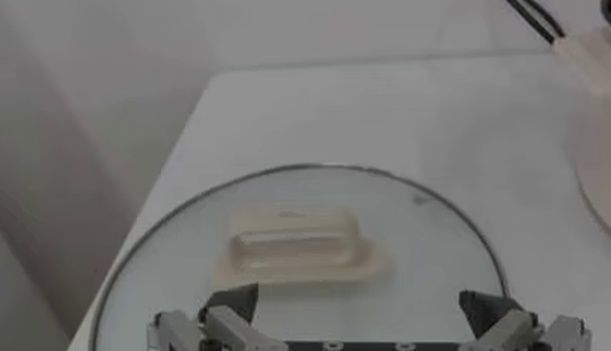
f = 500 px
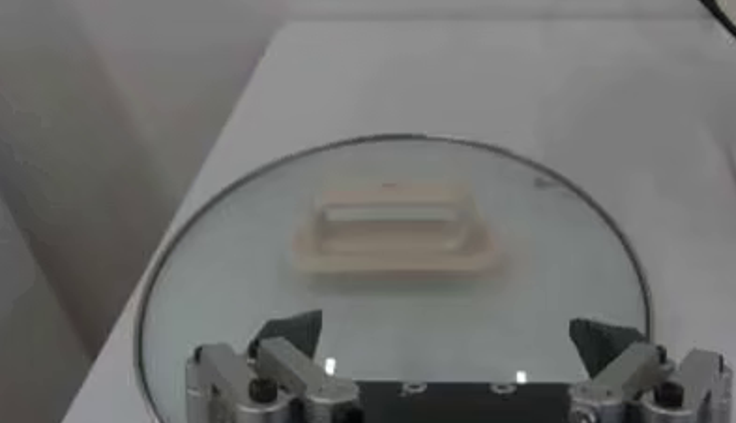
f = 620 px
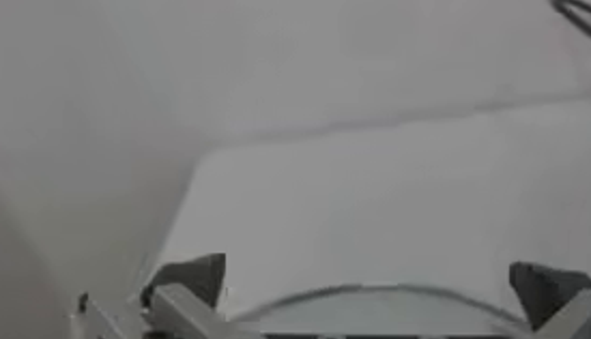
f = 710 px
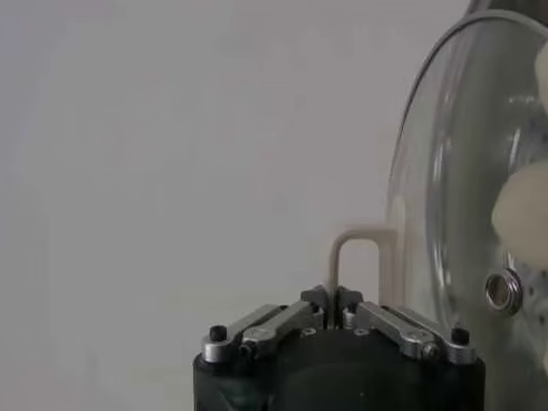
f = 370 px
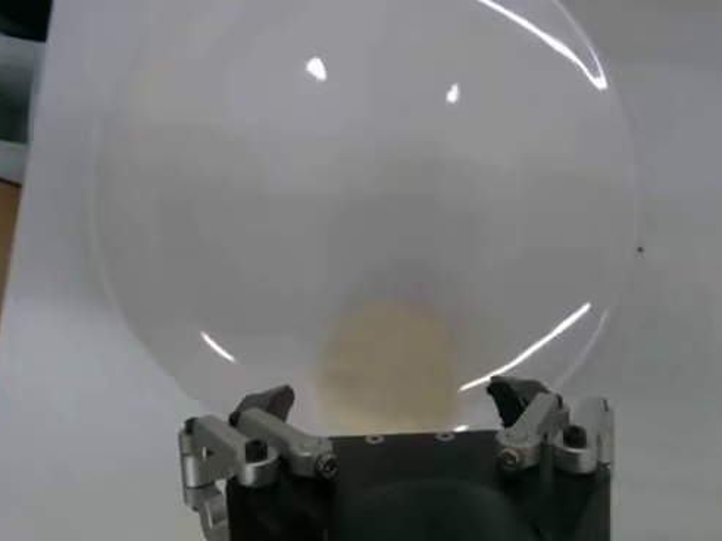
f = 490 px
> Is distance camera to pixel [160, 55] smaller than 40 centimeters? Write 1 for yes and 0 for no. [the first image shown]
0
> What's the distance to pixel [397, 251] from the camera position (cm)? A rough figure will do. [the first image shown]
37 centimeters.
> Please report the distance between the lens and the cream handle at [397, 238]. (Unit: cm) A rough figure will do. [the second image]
33 centimeters.
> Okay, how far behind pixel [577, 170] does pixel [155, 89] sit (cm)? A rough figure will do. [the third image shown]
10 centimeters.
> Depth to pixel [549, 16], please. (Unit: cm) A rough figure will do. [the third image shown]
59 centimeters.
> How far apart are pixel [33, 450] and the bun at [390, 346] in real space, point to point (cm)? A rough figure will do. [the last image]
21 centimeters.
